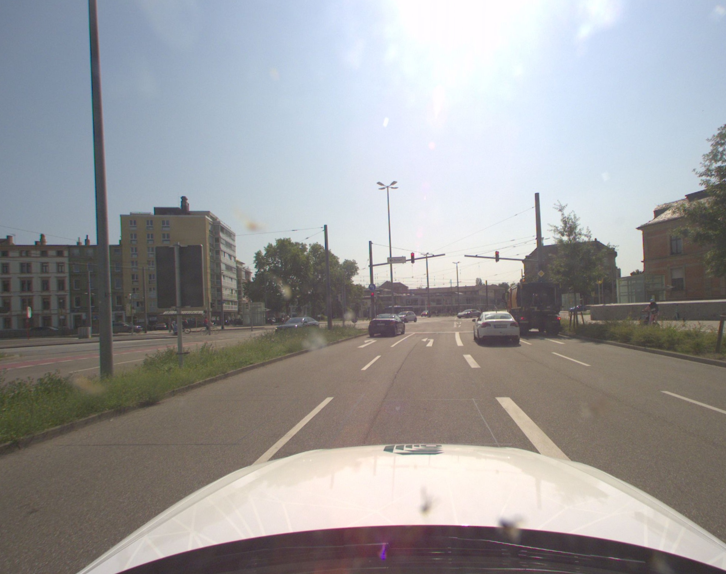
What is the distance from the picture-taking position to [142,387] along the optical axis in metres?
6.60

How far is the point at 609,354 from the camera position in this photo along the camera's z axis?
1048cm

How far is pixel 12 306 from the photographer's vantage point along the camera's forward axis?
7620 centimetres

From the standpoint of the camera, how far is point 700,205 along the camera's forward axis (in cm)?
863

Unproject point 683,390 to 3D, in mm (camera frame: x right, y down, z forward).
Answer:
(5803, 1839, 5633)

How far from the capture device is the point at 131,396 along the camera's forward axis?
20.4 ft

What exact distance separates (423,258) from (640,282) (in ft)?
79.5

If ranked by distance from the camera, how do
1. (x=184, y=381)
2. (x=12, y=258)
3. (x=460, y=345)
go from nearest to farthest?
1. (x=184, y=381)
2. (x=460, y=345)
3. (x=12, y=258)

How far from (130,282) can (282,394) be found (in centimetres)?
8378

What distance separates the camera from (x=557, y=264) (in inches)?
812

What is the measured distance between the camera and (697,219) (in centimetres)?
867

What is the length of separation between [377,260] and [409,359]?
720 inches

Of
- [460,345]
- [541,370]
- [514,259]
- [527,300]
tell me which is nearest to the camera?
[541,370]

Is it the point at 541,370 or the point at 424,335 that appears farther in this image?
the point at 424,335

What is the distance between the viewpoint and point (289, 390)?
715cm

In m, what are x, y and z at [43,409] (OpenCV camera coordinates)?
(-4.02, 1.57, 5.02)

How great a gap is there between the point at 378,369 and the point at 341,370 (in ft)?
3.18

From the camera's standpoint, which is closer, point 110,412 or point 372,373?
point 110,412

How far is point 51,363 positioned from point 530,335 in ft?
72.8

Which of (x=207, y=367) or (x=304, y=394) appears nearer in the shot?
(x=304, y=394)

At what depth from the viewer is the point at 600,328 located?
1496 cm

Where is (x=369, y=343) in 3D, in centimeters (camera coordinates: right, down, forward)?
(43, 274, 1739)

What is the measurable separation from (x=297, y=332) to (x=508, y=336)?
10.4m
